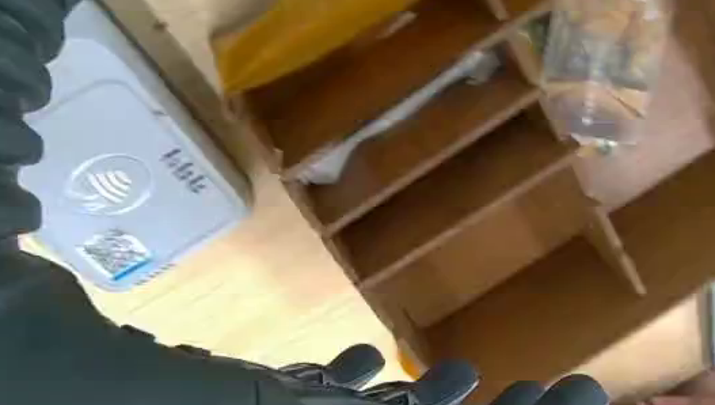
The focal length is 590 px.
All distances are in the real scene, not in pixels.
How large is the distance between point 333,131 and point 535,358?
0.134 metres

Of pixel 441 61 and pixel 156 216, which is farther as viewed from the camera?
pixel 156 216

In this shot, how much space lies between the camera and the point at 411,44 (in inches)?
9.46

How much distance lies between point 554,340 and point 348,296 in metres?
0.158

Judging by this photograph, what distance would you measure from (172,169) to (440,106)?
120mm

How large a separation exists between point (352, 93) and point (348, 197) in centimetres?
4.1

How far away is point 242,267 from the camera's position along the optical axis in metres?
0.347

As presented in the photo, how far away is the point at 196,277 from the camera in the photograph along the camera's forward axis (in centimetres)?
34.4

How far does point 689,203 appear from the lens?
26.9 cm

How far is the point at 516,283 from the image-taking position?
0.957ft

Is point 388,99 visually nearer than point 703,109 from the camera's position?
Yes

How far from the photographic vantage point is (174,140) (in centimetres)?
26.5

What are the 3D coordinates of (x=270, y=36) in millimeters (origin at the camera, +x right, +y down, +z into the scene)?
(-32, -62, 233)

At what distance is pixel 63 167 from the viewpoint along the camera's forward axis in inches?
10.19

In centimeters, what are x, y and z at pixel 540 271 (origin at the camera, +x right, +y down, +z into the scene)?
(9.3, 3.5, 28.8)

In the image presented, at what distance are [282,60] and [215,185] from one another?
0.265 feet

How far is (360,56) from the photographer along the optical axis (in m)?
0.254

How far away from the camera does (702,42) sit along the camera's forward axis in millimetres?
271

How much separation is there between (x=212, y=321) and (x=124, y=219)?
0.355ft

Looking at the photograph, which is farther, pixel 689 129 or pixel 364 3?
pixel 689 129

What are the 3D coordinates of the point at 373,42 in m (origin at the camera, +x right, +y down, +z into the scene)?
(0.008, -0.066, 0.254)
